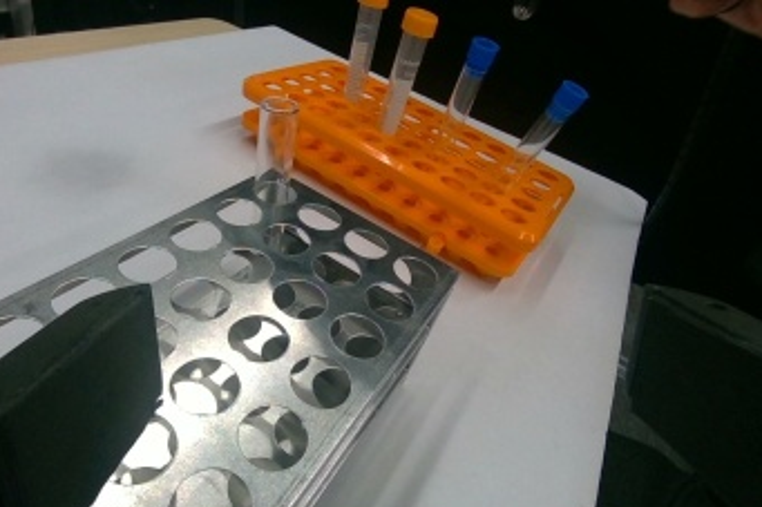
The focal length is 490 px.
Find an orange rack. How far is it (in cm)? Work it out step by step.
Pixel: (423, 175)
Edges: (244, 82), (543, 237)
Size in pixels = √((543 − 244)² + (237 − 82)²) = 337 px
Physical size ≈ 23.8 cm
Depth = focal length × physical size ÷ size in pixels = 490 × 23.8 ÷ 337 = 34.6 cm
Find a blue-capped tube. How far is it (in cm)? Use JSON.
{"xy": [570, 94], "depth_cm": 27.1}
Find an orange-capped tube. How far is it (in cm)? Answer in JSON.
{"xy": [418, 25], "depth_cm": 29.6}
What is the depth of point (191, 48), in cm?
50.5
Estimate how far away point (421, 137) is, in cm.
37.1
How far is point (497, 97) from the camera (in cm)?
117.6
